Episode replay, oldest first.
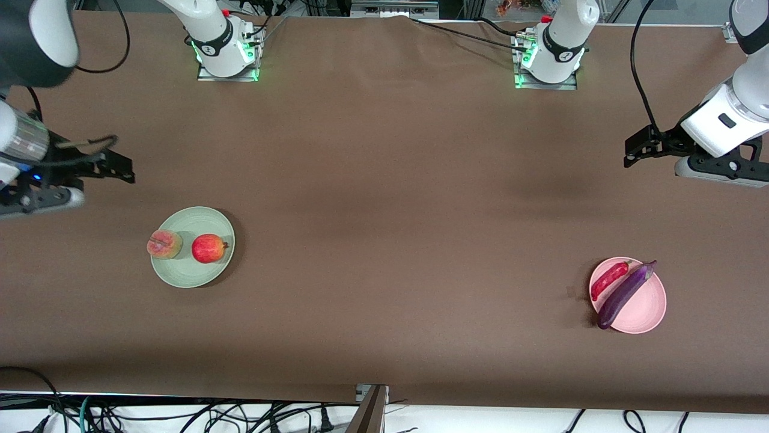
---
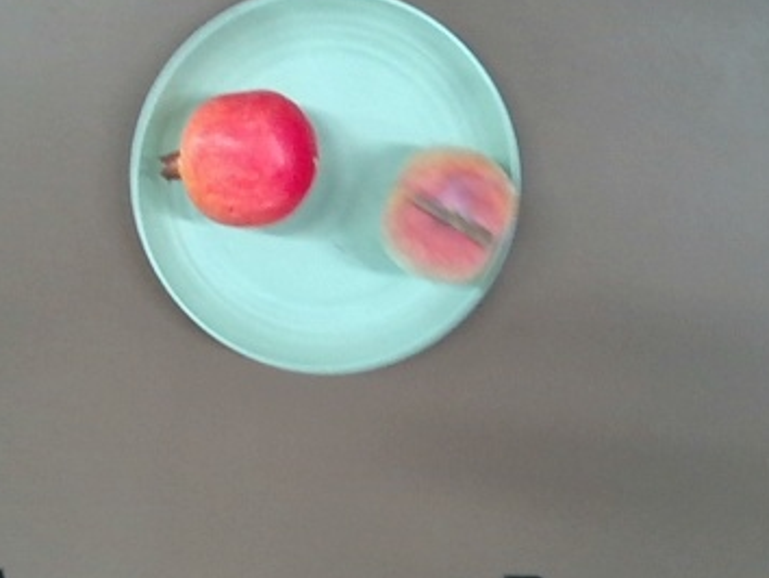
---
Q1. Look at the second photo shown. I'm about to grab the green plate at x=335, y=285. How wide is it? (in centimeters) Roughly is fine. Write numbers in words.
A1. Twenty-three centimetres

